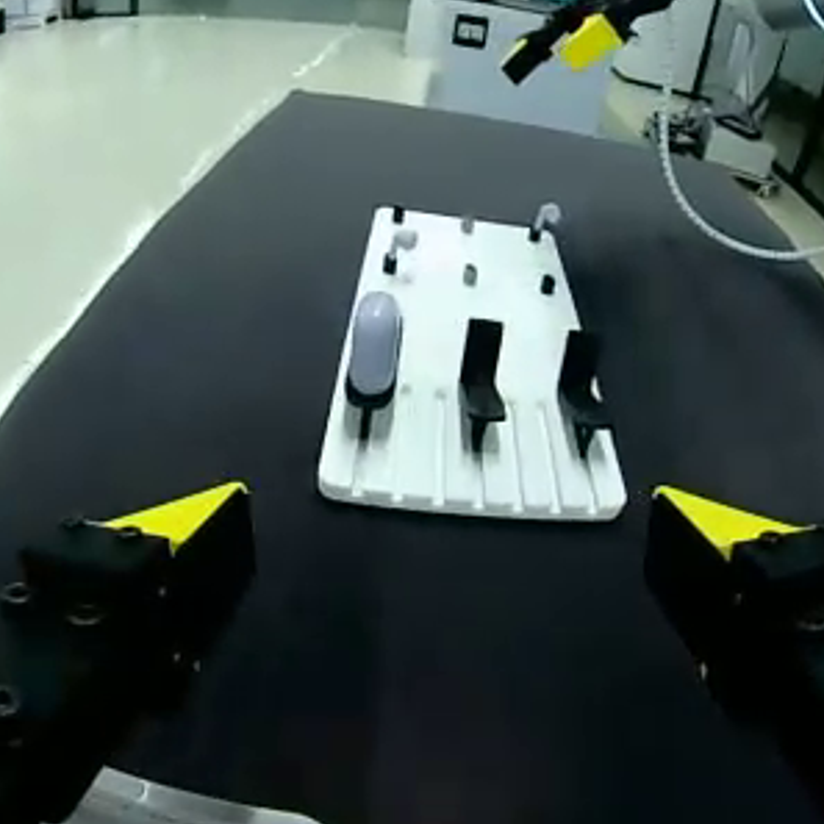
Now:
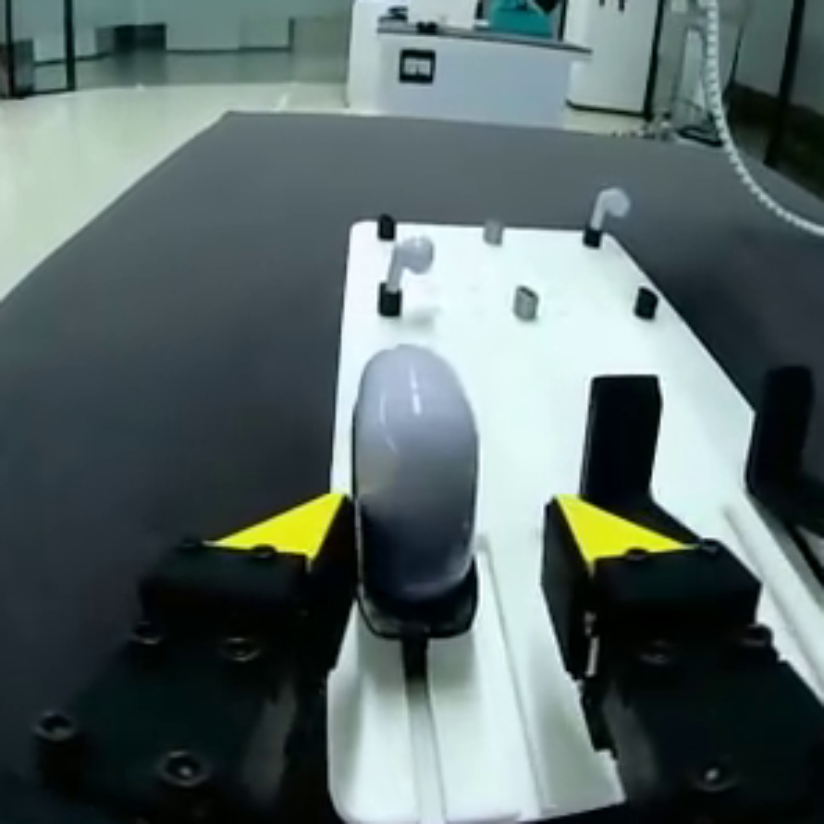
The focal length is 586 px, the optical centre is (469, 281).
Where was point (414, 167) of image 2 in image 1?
[434, 160]
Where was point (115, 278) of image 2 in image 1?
[216, 229]
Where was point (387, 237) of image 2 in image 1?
[397, 220]
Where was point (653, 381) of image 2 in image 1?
[499, 325]
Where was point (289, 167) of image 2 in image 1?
[339, 150]
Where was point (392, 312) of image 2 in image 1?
[391, 271]
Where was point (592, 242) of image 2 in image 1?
[533, 237]
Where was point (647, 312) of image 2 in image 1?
[548, 290]
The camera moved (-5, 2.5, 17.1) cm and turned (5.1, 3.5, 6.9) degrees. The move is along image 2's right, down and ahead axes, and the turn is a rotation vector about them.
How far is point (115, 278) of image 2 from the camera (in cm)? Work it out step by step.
Same point in image 1: (216, 229)
Lens distortion: too large to triangulate
Estimated depth ≈ 28.0 cm
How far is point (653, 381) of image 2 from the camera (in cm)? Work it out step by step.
Same point in image 1: (499, 325)
Lens distortion: too large to triangulate
Estimated depth ≈ 15.3 cm
